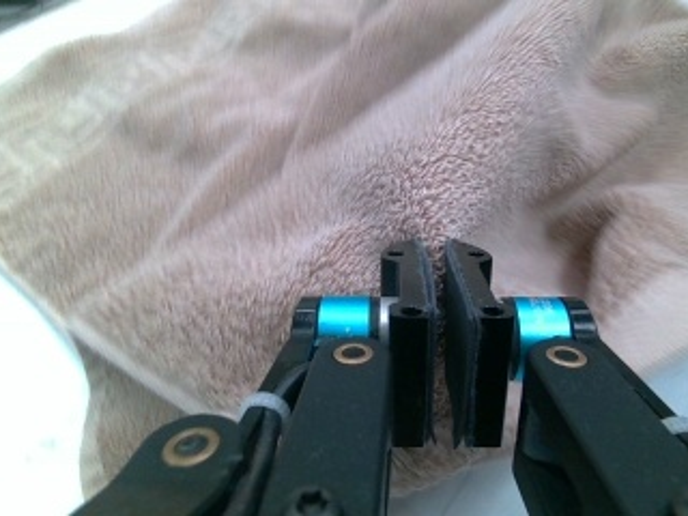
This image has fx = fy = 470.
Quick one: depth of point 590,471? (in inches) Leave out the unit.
2.0
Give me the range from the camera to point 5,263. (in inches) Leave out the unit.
8.9
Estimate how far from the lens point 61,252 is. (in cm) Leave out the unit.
22.5
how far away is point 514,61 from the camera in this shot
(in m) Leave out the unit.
0.165
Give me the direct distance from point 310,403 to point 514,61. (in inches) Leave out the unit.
6.0
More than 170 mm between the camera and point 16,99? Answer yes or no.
Yes
